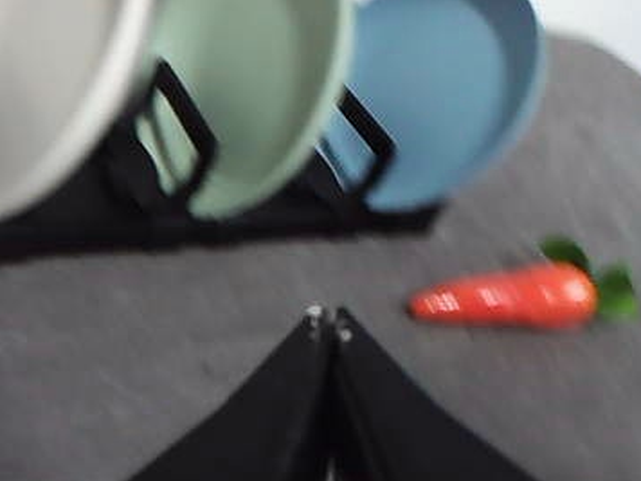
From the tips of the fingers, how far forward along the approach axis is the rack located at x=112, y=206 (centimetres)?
about 36.5 centimetres

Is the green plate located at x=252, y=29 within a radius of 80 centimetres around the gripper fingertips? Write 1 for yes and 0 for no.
1

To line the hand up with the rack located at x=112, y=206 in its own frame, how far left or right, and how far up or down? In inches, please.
5.3 inches to the left, then 5.1 inches down

